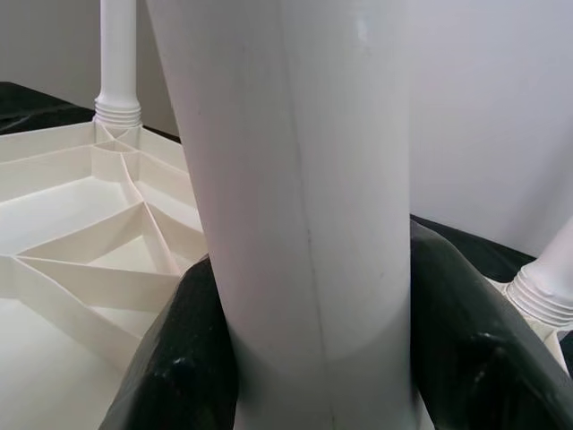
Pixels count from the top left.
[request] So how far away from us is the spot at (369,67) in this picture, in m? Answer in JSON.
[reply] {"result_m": 0.053}
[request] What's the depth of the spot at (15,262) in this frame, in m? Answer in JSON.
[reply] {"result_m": 0.198}
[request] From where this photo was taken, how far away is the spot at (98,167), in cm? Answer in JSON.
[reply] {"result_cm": 33.6}
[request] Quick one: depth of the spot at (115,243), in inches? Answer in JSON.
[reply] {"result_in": 10.2}
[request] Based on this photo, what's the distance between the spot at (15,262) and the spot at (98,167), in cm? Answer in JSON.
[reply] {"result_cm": 15.6}
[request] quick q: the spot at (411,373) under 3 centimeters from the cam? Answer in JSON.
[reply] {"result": false}
